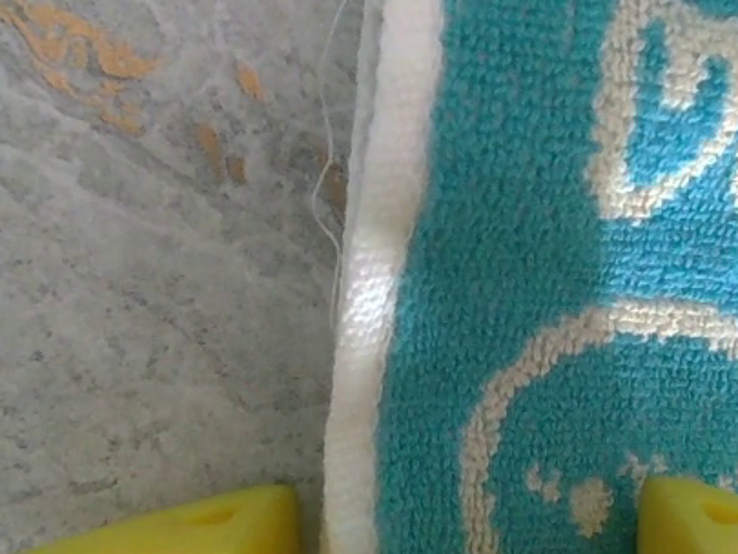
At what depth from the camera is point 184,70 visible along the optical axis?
0.09 meters

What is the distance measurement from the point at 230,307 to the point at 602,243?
0.152ft

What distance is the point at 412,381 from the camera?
0.276 ft

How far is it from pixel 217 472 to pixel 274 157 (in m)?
0.04

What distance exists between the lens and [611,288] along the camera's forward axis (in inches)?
3.40

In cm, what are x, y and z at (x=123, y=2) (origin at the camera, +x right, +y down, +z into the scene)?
(-2.8, -3.2, 8.5)

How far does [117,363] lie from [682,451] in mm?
72

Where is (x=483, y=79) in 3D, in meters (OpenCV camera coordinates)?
(0.013, -0.022, 0.079)

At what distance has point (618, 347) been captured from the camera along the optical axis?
8.8 cm

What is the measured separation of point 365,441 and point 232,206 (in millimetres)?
33

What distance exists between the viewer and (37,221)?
86 millimetres

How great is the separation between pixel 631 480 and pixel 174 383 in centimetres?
5.9

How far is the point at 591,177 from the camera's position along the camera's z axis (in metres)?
0.08

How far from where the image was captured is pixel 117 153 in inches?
3.42

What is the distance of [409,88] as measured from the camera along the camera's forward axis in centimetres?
7.9

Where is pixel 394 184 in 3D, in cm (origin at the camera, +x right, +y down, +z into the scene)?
(0.3, -1.0, 8.1)

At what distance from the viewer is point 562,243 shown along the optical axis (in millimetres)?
84
